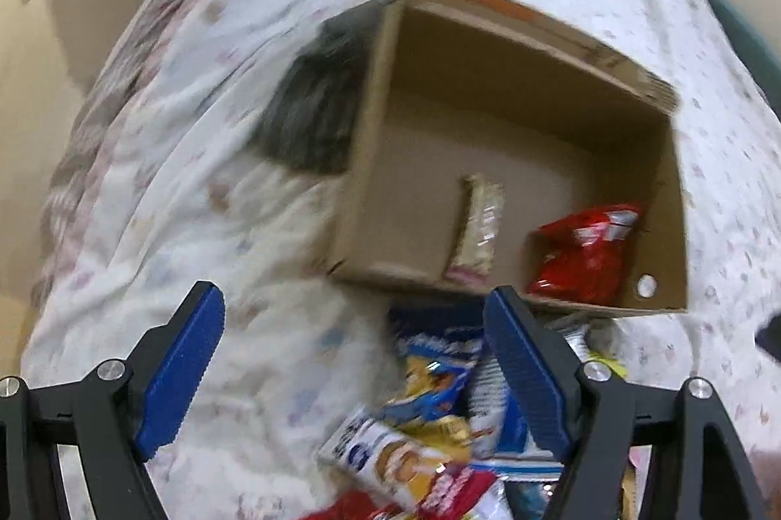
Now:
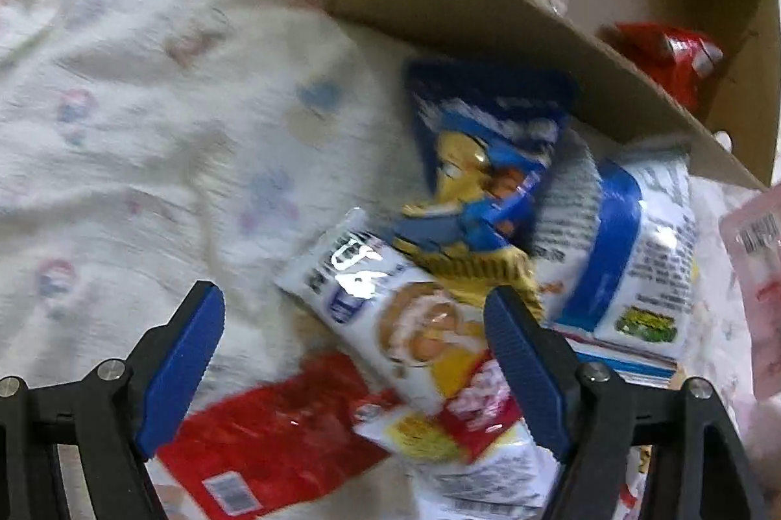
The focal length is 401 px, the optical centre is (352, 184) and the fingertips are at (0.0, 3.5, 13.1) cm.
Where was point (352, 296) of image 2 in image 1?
[360, 453]
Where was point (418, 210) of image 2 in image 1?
[394, 401]
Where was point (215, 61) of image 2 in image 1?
[261, 324]
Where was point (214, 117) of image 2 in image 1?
[265, 358]
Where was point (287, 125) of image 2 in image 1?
[311, 359]
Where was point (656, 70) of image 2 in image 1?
[574, 255]
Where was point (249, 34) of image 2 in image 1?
[280, 304]
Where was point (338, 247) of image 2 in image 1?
[350, 427]
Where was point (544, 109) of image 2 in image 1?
[473, 331]
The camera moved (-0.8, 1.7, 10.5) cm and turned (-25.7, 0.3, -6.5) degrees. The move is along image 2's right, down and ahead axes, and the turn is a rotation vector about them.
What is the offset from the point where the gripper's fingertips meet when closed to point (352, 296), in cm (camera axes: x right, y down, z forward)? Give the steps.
Same point in image 1: (360, 453)
Lens distortion: too large to triangulate
Estimated depth ≈ 12.9 cm
Right of the camera = (x - centre x) · depth / focal length = (352 - 352) · 12.9 / 401 = 0.0 cm
Down from the camera = (y - centre y) · depth / focal length = (296 - 184) · 12.9 / 401 = 3.6 cm
From the fingertips = (right, down, depth) - fingertips = (0.0, 3.6, 12.9) - (0.0, 3.5, 13.1) = (0.0, 0.1, -0.2) cm
Between the fingers? yes
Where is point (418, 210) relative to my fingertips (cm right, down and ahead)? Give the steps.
Same point in image 1: (394, 401)
Lens distortion: large, but it has little effect on this depth
Corrected for the turn = (394, 401) rotated by (25.7, -0.3, 6.5) degrees = (375, 206)
Disparity in x = 375 - 418 = -43 px
Pixels from centre = 375 - 352 = 23 px
Depth = (focal length · move right - pixels from centre · move ahead) / disparity = (401 · (-0.8) - 23 · 10.5) / (-43) = (-320.8 - 241.5) / (-43) = -562.3 / (-43) = 13.1 cm
Right of the camera = (x - centre x) · depth / focal length = (418 - 352) · 13.1 / 401 = 2.2 cm
Down from the camera = (y - centre y) · depth / focal length = (210 - 184) · 13.1 / 401 = 0.8 cm
From the fingertips = (right, down, depth) - fingertips = (2.2, 0.8, 13.1) - (0.0, 3.5, 13.1) = (2.2, -2.7, 0.0) cm
Between the fingers? no
